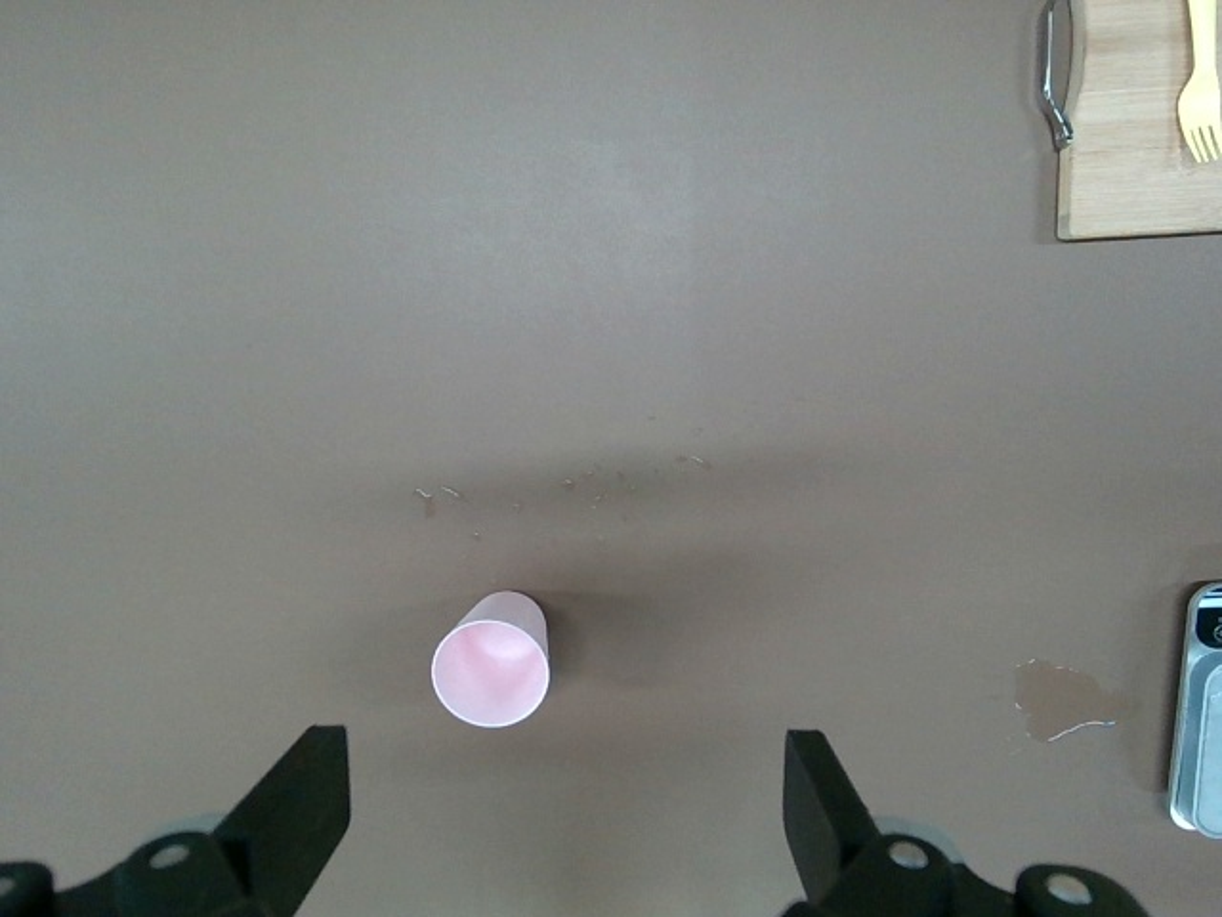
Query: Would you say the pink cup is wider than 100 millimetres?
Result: no
